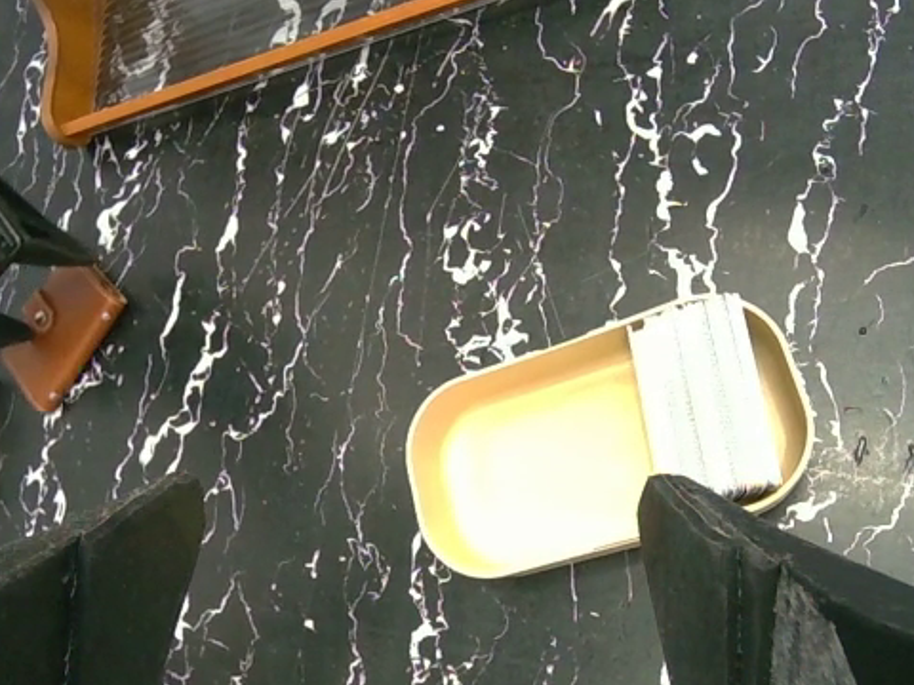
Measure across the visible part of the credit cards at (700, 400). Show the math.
True size ≈ 5.0 cm
Endpoints: (642, 414), (761, 386)
Size in pixels = √((761 - 642)² + (414 - 386)²) = 122 px
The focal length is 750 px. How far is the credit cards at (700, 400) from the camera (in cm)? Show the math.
Distance = focal length × true size / size in pixels = 750 × 5.0 / 122 = 30.7 cm
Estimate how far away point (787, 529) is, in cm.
34.7
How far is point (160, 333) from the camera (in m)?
0.534
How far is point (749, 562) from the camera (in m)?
0.097
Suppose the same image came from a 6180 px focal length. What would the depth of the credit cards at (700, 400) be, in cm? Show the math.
Distance = focal length × true size / size in pixels = 6180 × 5.0 / 122 = 253.3 cm
